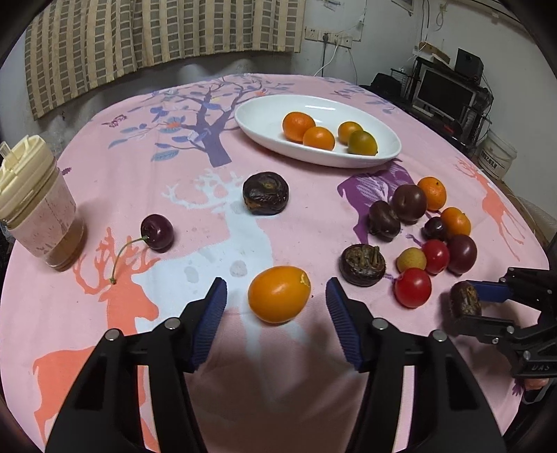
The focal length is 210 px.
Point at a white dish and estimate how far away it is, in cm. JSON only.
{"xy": [264, 118], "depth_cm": 32.3}
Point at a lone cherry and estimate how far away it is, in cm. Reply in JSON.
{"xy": [156, 231], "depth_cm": 14.9}
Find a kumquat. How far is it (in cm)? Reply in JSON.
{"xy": [279, 293], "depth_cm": 11.6}
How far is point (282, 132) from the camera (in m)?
0.296
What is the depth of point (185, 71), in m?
0.767
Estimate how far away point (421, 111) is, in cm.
88.9
